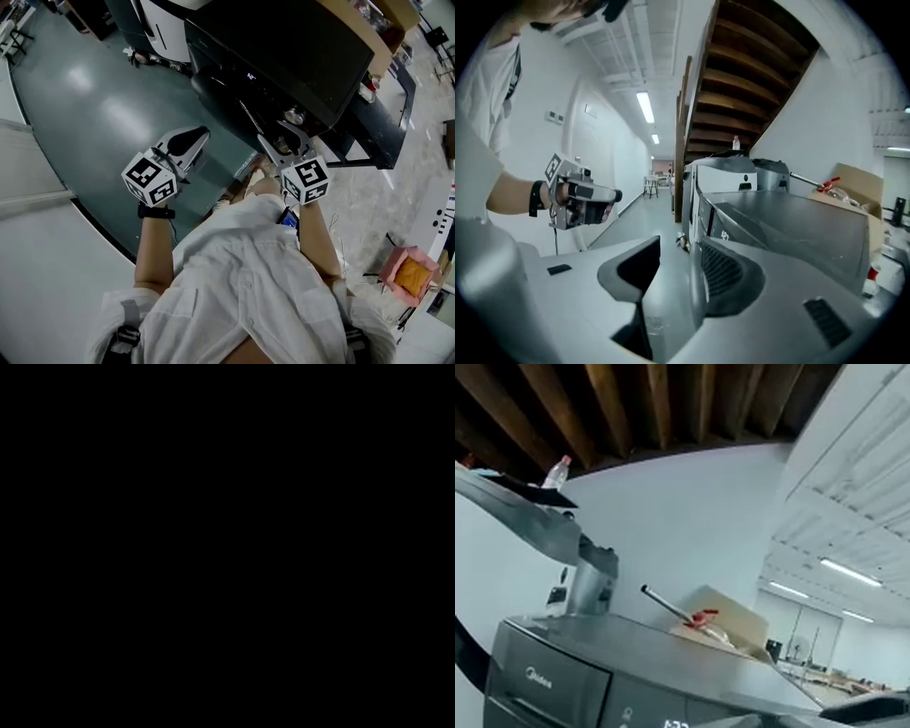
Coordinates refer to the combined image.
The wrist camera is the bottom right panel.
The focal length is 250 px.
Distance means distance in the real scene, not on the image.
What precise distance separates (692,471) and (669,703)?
5.882ft

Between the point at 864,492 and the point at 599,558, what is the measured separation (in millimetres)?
2350

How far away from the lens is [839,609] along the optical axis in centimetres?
469.4

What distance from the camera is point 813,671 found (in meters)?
4.79

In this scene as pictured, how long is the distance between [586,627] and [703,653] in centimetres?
32.0

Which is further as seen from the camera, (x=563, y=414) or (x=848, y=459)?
(x=848, y=459)

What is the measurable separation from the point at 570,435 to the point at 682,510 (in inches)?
34.19

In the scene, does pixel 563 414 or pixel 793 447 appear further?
pixel 793 447

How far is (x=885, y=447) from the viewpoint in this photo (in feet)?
4.86

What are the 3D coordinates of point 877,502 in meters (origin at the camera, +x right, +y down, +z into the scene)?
(1.902, -0.536, 2.030)

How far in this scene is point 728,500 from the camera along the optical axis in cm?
189.3

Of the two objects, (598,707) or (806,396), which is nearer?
(598,707)

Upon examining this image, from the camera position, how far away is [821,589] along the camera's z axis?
4778 millimetres

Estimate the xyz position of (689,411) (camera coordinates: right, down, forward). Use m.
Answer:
(0.006, -0.861, 1.587)

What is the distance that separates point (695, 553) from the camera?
5.962ft

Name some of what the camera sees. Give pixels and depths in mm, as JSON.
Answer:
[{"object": "machine", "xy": [550, 687], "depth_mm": 317}]

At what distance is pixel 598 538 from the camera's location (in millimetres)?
1837

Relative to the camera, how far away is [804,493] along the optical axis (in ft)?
8.12
